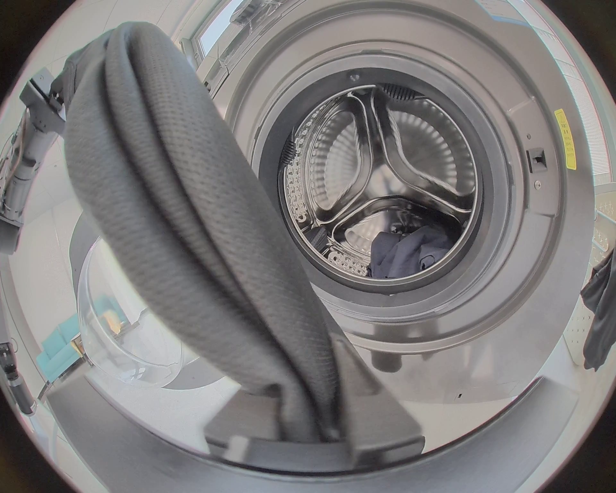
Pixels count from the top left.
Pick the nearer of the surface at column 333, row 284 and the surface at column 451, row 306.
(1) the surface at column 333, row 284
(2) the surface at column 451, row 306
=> (2)
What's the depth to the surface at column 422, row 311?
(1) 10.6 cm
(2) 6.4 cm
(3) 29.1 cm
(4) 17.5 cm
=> (4)
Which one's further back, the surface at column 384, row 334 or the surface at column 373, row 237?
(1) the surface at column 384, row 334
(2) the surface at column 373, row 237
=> (2)
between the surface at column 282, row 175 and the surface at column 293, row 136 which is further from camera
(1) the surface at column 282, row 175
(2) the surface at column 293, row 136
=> (1)
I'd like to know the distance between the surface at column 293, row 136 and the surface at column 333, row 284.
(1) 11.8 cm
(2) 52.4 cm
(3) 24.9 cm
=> (3)
